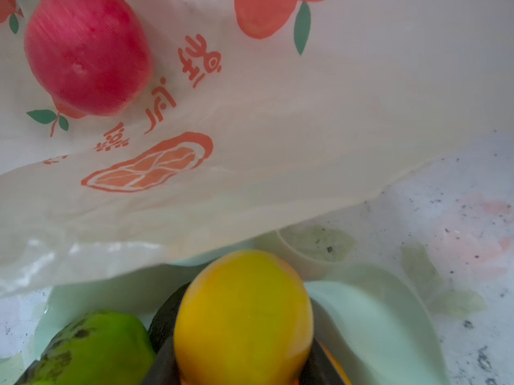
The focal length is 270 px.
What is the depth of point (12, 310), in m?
0.24
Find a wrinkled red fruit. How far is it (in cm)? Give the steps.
Position in the image: (87, 50)
Edges: (42, 86), (132, 11)
Span in pixels = sqrt((132 - 42)^2 + (86 - 11)^2) = 117 px
Real span ≈ 5.8 cm
Depth = focal length * real span / span in pixels = 270 * 5.8 / 117 = 13.4 cm
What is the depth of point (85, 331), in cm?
12.2
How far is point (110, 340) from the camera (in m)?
0.12
